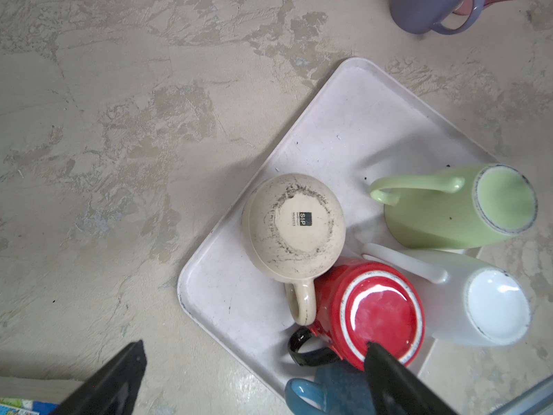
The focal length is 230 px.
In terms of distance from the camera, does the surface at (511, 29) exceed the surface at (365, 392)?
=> Yep
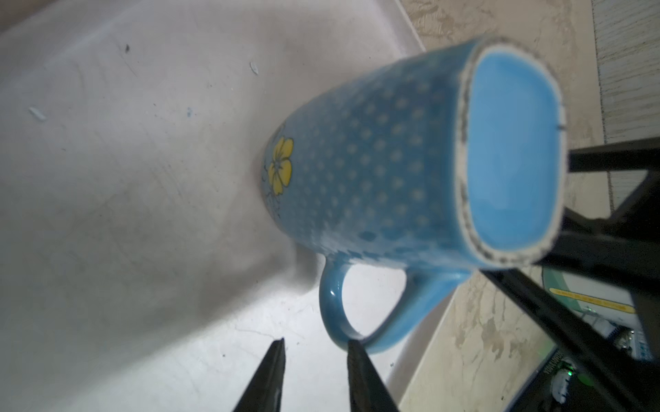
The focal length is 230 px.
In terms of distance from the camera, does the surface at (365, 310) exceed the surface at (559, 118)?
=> Yep
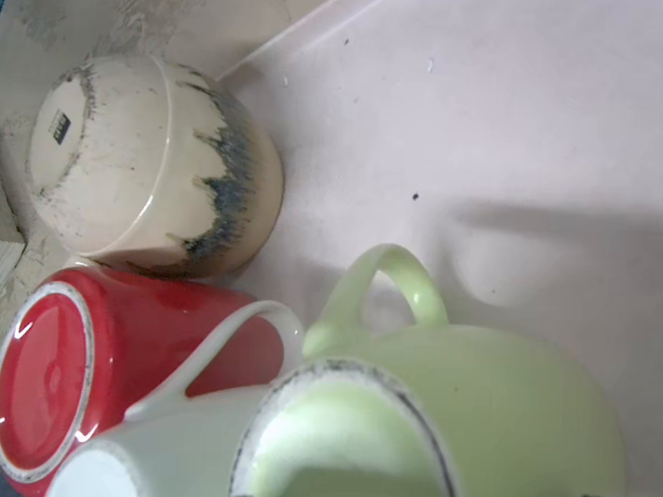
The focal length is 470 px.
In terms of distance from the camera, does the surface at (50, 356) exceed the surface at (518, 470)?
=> Yep
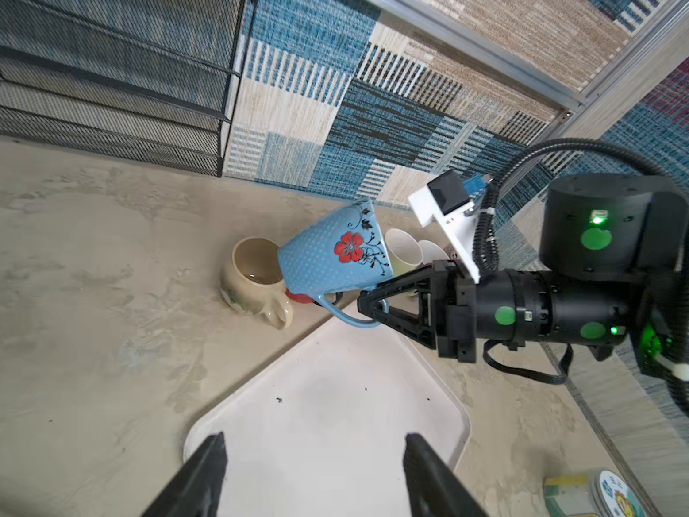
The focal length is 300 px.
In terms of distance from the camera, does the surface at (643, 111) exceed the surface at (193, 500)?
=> Yep
